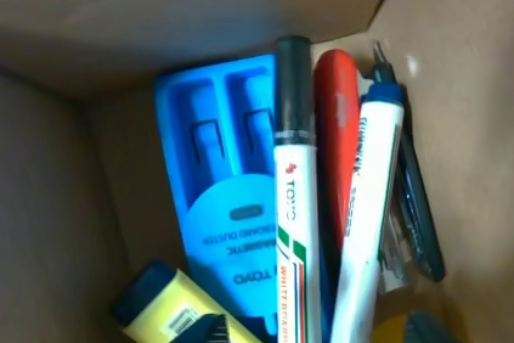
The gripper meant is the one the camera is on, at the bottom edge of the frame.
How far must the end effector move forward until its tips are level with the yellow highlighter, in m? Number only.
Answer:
0.029
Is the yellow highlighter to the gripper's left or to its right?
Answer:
left
